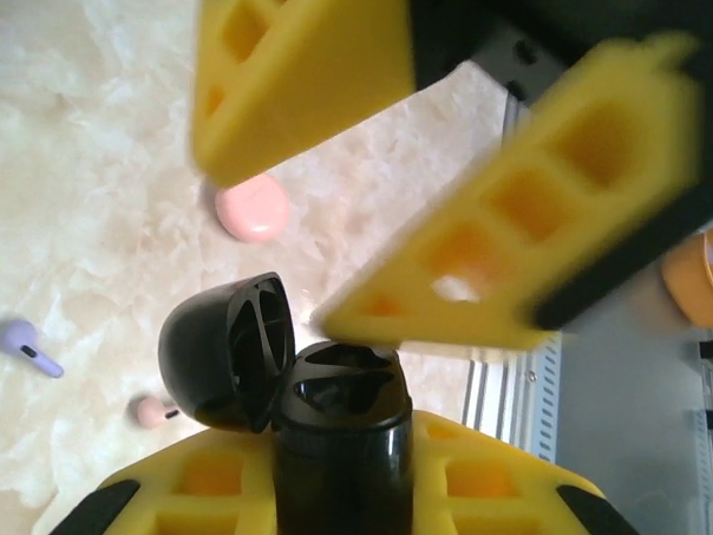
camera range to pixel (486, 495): 7 centimetres
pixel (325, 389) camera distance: 7 centimetres
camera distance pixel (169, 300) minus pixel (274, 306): 17 centimetres
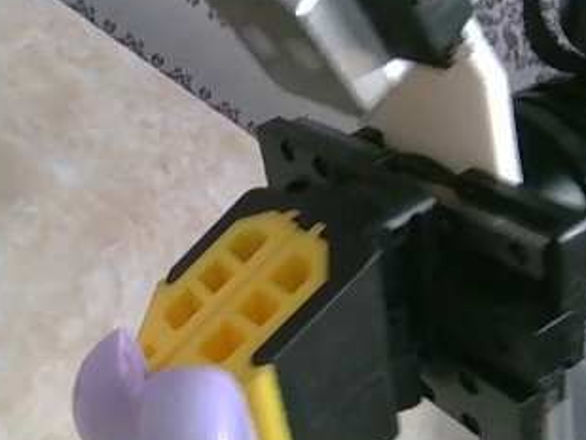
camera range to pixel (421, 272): 19 centimetres
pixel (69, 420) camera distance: 41 centimetres
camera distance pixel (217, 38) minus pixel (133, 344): 55 centimetres
